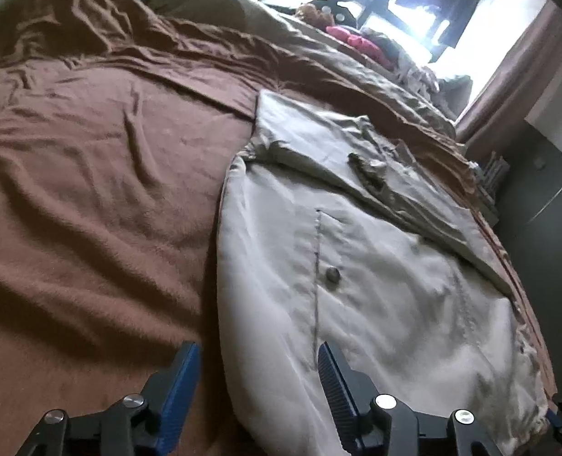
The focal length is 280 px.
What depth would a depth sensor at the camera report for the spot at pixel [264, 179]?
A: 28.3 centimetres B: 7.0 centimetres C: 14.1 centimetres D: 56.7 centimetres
A
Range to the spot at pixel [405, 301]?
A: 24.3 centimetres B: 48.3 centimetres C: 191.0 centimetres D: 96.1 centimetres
A
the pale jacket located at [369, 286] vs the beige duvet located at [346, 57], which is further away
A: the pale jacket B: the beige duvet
B
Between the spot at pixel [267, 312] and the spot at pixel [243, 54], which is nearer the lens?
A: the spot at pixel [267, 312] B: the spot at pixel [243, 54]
A
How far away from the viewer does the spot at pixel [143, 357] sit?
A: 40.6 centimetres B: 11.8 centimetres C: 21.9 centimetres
B
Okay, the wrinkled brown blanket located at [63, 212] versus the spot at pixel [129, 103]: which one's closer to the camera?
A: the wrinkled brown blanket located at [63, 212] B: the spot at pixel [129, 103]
A
